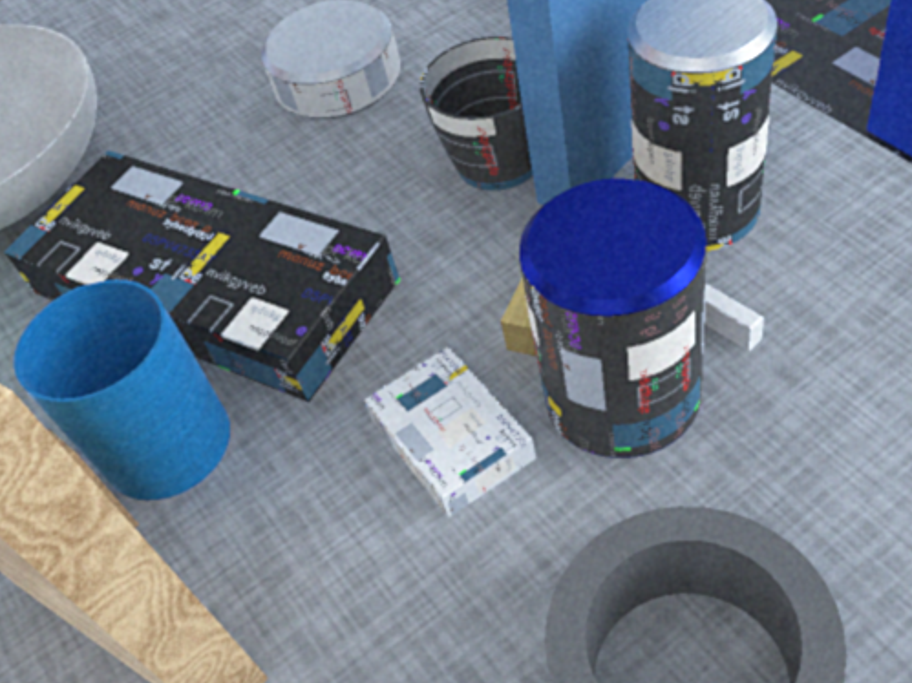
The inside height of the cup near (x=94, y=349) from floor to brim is 0.08 m.
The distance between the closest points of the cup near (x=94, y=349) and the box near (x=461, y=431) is 0.07 m.
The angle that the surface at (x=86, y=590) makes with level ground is 90°.
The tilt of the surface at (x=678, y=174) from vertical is 0°.
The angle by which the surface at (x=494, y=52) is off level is 84°.
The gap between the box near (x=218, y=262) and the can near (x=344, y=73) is 0.09 m.
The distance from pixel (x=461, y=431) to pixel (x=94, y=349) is 0.18 m.
